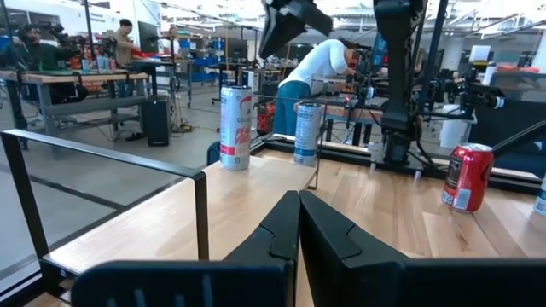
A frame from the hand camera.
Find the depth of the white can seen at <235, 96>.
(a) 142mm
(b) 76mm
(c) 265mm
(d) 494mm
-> d
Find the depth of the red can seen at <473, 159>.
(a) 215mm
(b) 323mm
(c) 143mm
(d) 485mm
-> d
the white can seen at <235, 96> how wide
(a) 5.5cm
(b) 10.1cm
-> a
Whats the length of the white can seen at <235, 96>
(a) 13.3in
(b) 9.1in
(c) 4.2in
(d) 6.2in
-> d
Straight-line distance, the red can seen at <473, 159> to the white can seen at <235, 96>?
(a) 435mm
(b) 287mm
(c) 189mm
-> a
